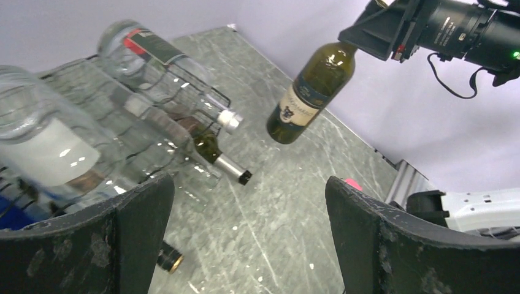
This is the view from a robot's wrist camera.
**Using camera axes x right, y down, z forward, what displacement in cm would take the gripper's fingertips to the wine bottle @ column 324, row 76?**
(10.9, -13.2, 27.1)

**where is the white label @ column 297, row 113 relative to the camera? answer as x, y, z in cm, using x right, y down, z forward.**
(6.8, -6.4, 47.9)

